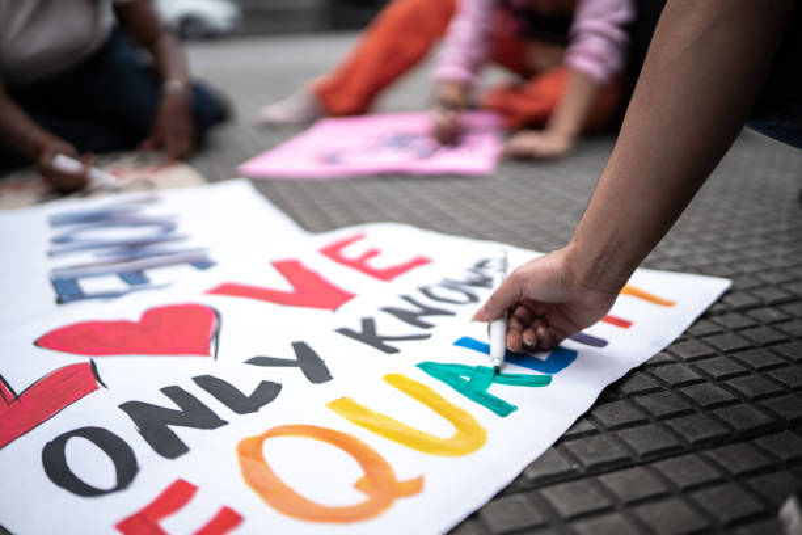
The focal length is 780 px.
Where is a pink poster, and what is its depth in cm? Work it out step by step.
Position in the image: (381, 148)
Endpoints: (237, 169), (499, 140)
Span in pixels = √((499 − 237)² + (169 − 140)²) = 264 px
True span ≈ 55.0 cm
Distance from the camera = focal length × true span / span in pixels = 780 × 55.0 / 264 = 162.5 cm
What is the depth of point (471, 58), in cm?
177.0
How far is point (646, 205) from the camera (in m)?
0.661
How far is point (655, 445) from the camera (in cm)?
69.3
